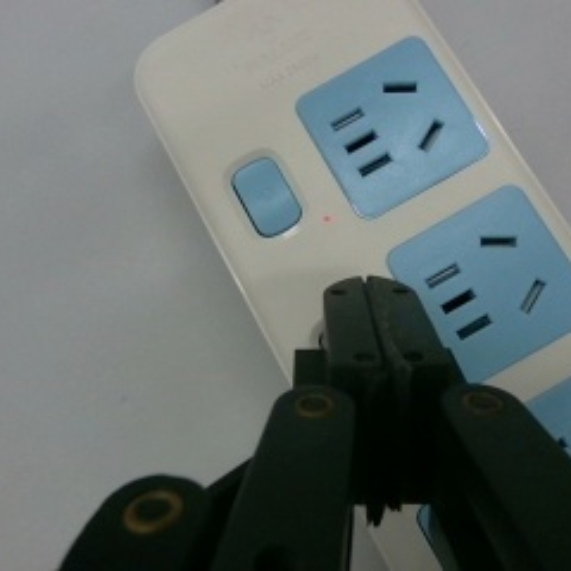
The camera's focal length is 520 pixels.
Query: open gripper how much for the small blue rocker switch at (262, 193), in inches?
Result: 0.5 in
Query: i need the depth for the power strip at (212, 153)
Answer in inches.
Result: 4.8 in, roughly.
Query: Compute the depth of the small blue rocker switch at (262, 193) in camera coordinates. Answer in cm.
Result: Estimated at 11.9 cm.
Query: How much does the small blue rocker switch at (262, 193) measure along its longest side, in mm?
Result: Looks like 18 mm.
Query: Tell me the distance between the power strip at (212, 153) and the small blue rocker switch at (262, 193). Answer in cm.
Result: Somewhere around 1.6 cm.
